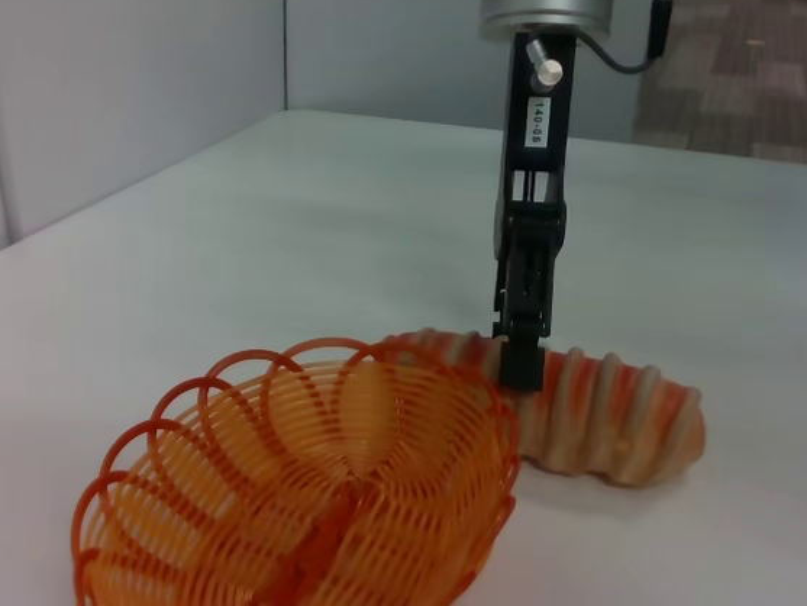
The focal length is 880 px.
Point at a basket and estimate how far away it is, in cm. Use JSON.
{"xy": [349, 482], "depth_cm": 34.4}
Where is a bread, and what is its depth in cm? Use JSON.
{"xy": [607, 418], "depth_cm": 35.3}
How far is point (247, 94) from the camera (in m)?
0.823
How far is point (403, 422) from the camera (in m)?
0.363
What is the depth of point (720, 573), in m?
0.315
